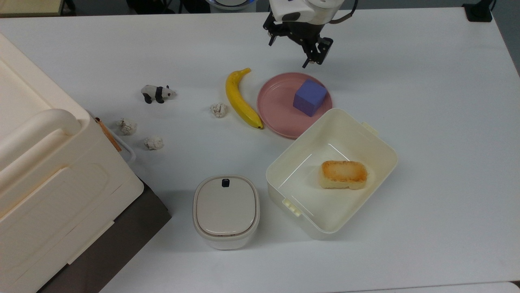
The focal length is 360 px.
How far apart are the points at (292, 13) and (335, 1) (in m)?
0.074
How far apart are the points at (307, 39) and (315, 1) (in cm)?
13.7
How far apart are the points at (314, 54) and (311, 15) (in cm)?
15.7
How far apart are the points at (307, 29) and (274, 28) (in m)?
0.119
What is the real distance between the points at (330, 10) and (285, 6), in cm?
7.9
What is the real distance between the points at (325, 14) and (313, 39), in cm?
10.0
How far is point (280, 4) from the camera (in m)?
0.626
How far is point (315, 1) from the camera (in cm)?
60.7
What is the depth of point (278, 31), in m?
0.767
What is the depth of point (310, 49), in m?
0.769
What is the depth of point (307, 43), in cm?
75.4
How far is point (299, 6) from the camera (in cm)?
62.3
